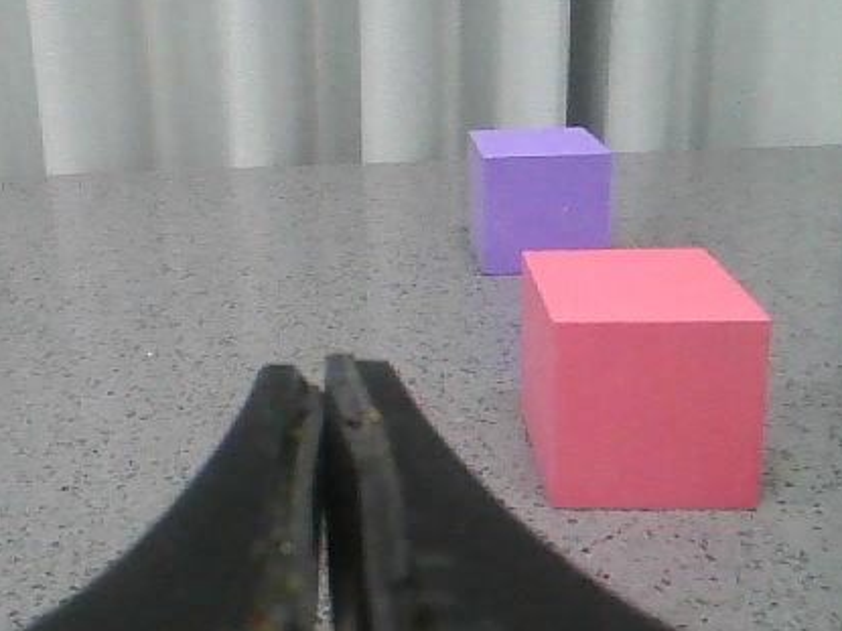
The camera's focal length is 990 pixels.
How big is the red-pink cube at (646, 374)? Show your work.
True span: about 8.1 cm
Edges: (646, 250), (646, 506)
Apparent span = 506 - 250 = 256 px
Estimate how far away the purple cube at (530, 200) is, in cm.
46.6
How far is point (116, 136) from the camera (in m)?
0.730
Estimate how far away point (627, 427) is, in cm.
28.8
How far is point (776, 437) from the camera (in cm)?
33.1
